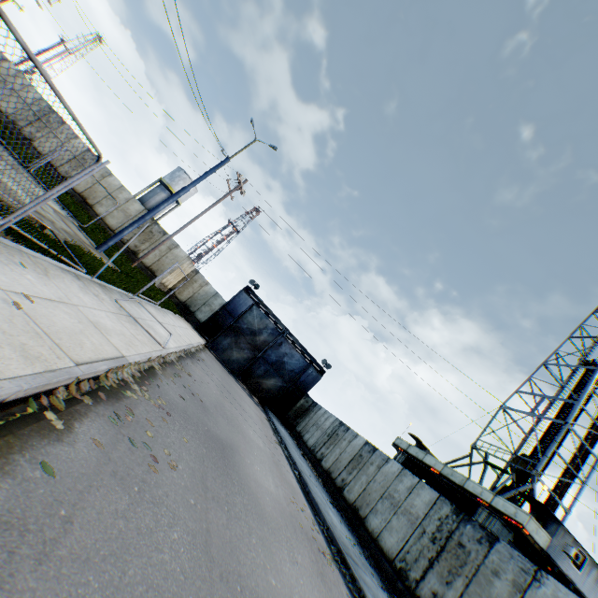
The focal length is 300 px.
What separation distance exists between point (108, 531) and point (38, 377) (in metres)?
1.64

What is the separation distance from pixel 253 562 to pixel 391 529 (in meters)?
9.75

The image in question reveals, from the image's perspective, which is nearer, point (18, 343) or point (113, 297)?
point (18, 343)

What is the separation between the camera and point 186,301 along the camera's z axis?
26.2 meters

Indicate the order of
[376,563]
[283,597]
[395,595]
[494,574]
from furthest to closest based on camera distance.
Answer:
[376,563], [395,595], [494,574], [283,597]

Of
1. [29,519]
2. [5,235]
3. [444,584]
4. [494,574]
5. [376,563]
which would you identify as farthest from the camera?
[376,563]

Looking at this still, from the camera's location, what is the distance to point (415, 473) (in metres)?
26.5

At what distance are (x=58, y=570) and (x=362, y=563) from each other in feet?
33.4

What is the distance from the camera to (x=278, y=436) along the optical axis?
60.3 ft

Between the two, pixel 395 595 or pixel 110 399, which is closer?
pixel 110 399

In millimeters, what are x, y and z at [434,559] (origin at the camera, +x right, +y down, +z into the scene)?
(4318, 8322, 9562)

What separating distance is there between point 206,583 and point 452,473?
24.3m

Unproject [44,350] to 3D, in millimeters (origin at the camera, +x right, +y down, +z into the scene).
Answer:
(-3012, 613, 3537)

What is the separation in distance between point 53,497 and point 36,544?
432 mm

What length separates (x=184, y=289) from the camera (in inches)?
1037

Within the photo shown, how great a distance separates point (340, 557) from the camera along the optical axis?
832cm

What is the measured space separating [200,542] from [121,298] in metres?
8.17

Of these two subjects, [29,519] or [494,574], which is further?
[494,574]

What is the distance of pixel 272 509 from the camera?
677 centimetres

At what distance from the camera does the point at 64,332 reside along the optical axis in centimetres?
438

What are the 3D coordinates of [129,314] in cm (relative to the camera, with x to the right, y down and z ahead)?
(-500, 45, 882)

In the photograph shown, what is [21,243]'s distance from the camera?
251 inches

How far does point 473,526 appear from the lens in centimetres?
951
